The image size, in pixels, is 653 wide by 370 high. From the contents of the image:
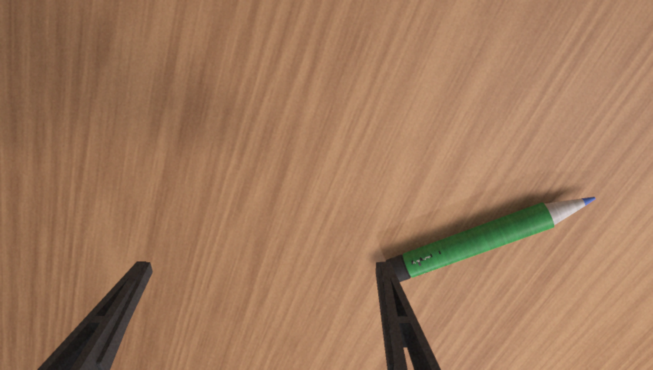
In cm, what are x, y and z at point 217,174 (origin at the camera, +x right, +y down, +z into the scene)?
(-4.6, -0.4, 19.2)

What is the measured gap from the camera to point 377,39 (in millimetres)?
163

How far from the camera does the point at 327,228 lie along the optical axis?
0.678 ft

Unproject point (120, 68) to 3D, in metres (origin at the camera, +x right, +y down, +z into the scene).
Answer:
(-0.077, -0.043, 0.168)

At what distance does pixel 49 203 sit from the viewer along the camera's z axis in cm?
19.9

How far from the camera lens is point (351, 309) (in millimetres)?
233

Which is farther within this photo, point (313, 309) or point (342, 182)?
point (313, 309)

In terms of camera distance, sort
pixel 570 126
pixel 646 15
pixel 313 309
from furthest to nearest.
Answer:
pixel 313 309, pixel 570 126, pixel 646 15

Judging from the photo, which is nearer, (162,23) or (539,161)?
(162,23)

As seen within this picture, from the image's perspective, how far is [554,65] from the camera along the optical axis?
169 millimetres

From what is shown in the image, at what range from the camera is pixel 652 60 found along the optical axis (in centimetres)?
16.8

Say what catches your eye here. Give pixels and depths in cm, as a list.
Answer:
- marker (484,237): 19.7 cm

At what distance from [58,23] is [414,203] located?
154mm

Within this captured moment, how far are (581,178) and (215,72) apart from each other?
158 mm

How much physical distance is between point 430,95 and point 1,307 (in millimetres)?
235

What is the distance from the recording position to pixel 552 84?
6.78 inches

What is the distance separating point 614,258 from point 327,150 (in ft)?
0.49

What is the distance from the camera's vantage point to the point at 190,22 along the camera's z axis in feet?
0.53
